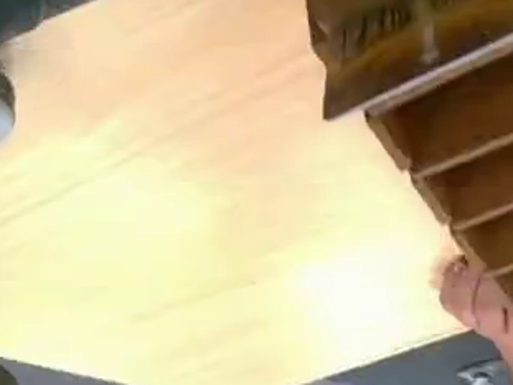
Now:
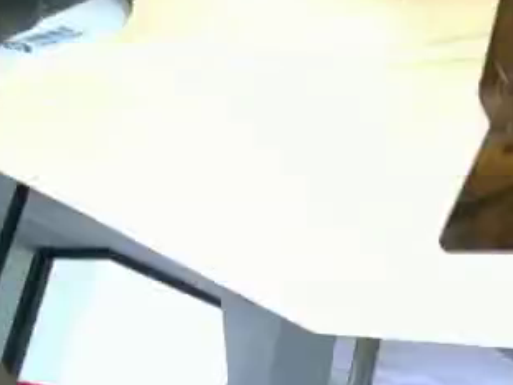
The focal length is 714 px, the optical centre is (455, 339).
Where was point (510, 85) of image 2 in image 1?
[330, 35]
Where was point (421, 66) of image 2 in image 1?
[256, 98]
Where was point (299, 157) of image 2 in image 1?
[177, 218]
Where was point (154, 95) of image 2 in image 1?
[36, 200]
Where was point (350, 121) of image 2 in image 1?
[212, 167]
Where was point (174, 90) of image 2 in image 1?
[54, 189]
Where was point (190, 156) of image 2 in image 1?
[79, 251]
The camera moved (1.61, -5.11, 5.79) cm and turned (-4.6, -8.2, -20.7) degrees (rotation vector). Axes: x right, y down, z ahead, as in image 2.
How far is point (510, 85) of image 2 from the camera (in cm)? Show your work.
Same point in image 1: (330, 35)
Lens distortion: small
Without the rotation = (330, 35) rotated by (4.6, 8.2, 20.7) degrees = (558, -40)
Shift in y = -40 − 85 = -125 px
Pixels from centre = -40 − 339 = -379 px
Depth = (focal length × move down − pixels from centre × move ahead) ÷ shift = (714 × (-5.11) − (-379) × 5.79) ÷ (-125) = (-3648.54 − (-2194.41)) ÷ (-125) = -1454.13 ÷ (-125) = 11.6 cm
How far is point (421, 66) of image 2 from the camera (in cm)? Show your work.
Same point in image 1: (256, 98)
Lens distortion: small
Without the rotation = (256, 98) rotated by (4.6, 8.2, 20.7) degrees = (464, 1)
Shift in y = 1 − 66 = -65 px
Pixels from centre = 1 − 339 = -338 px
Depth = (focal length × move down − pixels from centre × move ahead) ÷ shift = (714 × (-5.11) − (-338) × 5.79) ÷ (-65) = (-3648.54 − (-1957.02)) ÷ (-65) = -1691.52 ÷ (-65) = 26.0 cm
